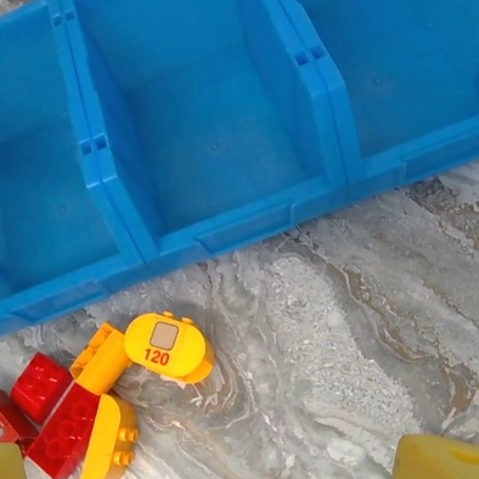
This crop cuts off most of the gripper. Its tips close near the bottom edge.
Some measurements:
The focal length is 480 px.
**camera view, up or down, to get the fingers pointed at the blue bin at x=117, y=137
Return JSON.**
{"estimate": "up"}

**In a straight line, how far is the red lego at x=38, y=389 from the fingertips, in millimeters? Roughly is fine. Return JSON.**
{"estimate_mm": 306}

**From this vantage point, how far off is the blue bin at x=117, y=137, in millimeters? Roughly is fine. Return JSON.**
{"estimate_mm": 346}

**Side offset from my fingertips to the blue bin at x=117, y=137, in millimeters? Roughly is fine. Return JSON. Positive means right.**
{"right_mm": -63}

